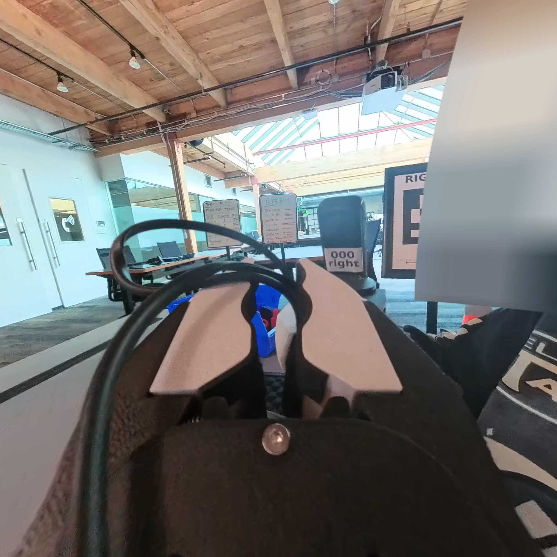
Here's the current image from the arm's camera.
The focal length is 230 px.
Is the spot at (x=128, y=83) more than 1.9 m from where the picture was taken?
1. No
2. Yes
2
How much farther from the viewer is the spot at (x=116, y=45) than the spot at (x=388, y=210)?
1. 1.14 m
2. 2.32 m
2
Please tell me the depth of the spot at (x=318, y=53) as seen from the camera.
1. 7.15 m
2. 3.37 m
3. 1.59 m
2
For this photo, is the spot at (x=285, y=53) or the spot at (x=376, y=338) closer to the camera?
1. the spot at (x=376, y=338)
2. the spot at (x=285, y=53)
1
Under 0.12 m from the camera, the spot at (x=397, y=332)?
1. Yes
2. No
1
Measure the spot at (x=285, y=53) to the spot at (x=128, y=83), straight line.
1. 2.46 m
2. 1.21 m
1
